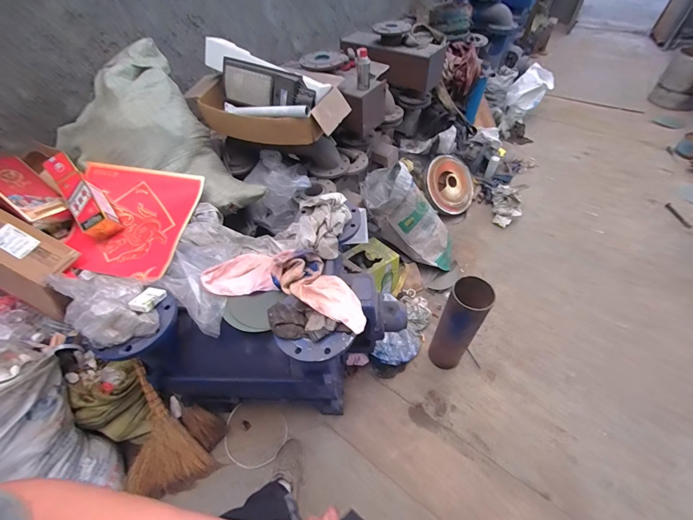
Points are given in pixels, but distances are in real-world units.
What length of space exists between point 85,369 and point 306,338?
0.947m

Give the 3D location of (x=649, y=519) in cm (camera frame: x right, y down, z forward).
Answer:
(115.8, 99.0, 121.2)

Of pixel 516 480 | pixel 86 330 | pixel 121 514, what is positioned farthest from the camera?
pixel 516 480

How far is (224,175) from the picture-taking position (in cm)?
142.2

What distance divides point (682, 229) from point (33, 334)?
337.1 cm

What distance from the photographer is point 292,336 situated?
866 millimetres

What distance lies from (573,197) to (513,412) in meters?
1.618

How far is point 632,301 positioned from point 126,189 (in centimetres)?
243.3

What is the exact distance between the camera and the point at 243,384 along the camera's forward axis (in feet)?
3.625

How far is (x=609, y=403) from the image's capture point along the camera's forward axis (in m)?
1.465

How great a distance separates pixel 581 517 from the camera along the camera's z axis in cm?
116.9

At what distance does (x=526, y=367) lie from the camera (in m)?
1.496

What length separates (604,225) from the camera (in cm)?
204.6

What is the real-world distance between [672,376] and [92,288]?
2.260 meters

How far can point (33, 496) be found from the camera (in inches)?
12.30

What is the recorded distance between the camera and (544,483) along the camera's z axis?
1226 millimetres

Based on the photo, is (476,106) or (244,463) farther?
(476,106)

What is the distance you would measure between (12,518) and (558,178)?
9.437ft

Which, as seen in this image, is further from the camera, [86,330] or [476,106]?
[476,106]

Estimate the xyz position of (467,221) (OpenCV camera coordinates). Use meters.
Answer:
(0.820, -0.259, 2.156)

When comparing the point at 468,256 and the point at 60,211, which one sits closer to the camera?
the point at 60,211

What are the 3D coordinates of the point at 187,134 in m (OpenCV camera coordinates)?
(-0.695, -0.547, 1.386)

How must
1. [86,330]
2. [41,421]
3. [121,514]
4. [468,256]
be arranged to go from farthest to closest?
1. [468,256]
2. [41,421]
3. [86,330]
4. [121,514]
